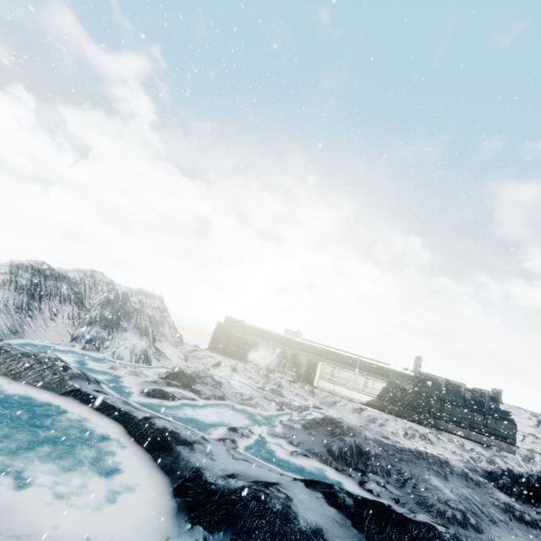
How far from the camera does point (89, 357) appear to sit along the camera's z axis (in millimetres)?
18547

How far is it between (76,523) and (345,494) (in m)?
7.67

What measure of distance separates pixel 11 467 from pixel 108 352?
48.3 feet

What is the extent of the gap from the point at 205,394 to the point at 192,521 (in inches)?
441

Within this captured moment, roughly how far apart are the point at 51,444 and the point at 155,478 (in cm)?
350

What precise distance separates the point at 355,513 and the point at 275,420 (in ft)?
33.4

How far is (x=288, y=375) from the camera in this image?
3166cm

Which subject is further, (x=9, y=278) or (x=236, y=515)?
(x=9, y=278)

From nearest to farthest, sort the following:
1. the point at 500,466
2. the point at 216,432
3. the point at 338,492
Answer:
the point at 338,492
the point at 216,432
the point at 500,466

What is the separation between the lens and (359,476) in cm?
1186

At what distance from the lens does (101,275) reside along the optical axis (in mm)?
28656

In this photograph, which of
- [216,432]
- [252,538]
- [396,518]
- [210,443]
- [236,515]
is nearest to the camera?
[252,538]

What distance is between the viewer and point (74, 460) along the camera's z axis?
313 inches

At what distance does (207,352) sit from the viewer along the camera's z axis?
3209 centimetres

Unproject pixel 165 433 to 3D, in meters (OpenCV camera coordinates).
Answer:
(-3.90, 6.03, 10.02)

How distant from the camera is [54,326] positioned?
20.7 metres

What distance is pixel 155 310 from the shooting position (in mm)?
30922

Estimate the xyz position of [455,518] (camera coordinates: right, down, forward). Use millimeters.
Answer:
(6855, 9208, 10039)

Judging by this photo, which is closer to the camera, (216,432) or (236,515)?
(236,515)

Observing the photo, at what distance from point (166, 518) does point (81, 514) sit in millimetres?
1881

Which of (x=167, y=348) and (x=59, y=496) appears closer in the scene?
(x=59, y=496)

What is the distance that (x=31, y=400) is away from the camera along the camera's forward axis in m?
10.5

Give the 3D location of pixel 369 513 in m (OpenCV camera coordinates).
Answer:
(2.94, 7.19, 8.01)
